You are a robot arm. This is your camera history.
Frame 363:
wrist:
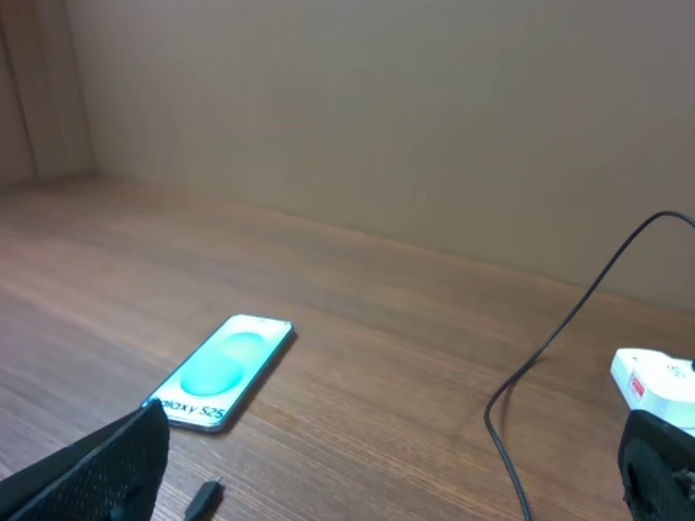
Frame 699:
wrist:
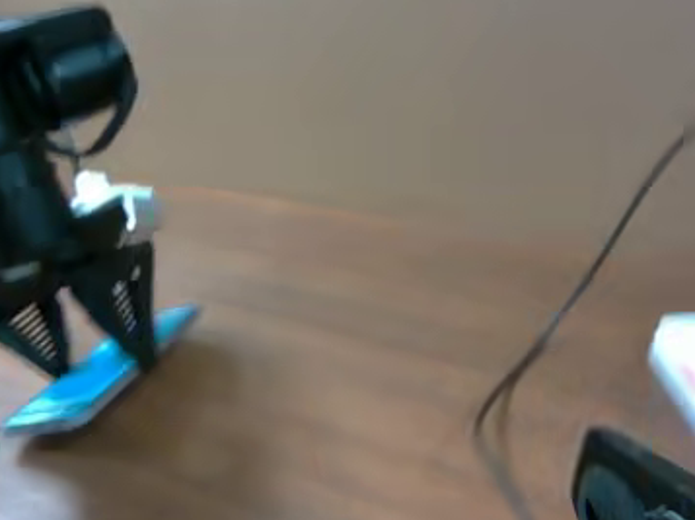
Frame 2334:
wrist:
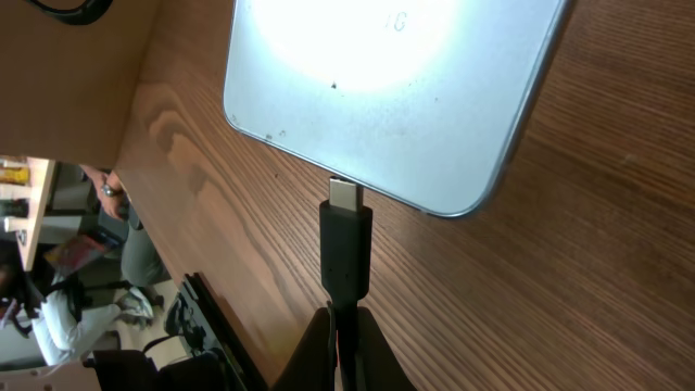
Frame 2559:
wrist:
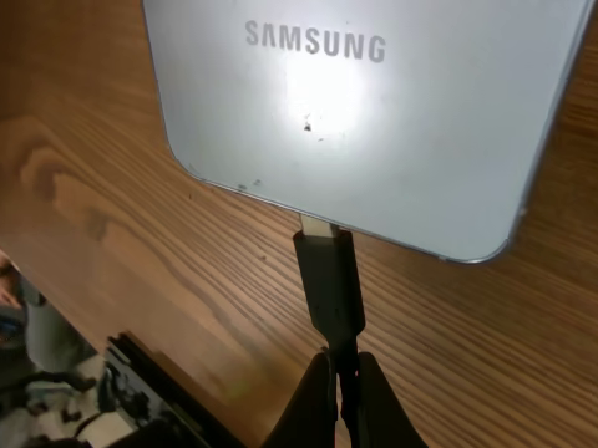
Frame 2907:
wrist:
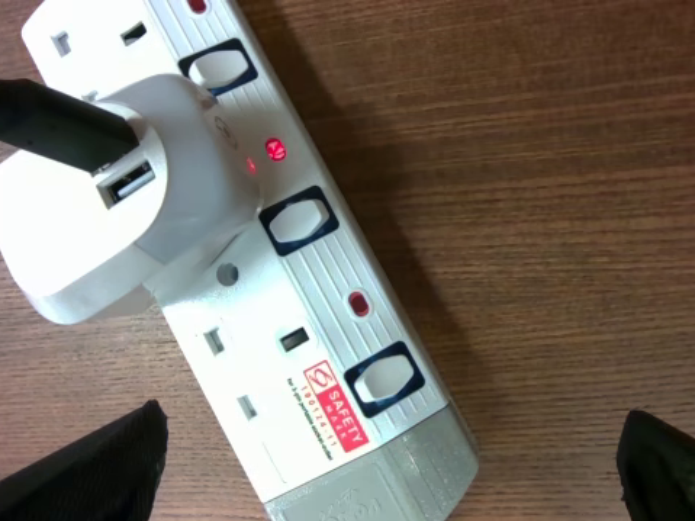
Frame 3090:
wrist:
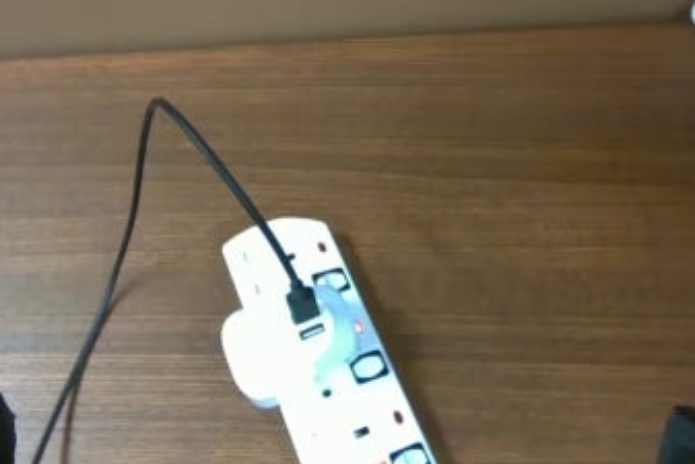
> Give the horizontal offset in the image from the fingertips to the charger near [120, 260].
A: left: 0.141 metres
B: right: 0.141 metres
A
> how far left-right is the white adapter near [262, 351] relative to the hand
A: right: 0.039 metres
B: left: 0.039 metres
B
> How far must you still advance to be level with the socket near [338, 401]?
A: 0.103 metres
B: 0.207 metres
B
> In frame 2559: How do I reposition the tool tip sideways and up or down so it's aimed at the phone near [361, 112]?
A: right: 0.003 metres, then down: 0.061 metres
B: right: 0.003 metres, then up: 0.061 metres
B
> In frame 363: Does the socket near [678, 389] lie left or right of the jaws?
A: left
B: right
B
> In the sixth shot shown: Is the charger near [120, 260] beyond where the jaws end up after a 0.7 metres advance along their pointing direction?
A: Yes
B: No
B
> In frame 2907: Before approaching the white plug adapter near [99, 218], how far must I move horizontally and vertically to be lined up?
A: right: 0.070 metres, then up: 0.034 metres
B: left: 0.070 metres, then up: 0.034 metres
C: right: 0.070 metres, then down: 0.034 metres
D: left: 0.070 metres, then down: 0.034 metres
B
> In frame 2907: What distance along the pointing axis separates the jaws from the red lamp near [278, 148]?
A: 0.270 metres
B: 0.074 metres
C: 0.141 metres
B
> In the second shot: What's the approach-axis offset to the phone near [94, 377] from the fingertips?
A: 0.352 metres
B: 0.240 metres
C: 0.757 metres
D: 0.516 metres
B
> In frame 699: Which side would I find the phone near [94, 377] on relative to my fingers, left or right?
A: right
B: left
B
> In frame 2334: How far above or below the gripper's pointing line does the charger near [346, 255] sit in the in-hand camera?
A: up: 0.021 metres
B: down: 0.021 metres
A
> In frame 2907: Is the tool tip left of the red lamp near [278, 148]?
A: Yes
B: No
B
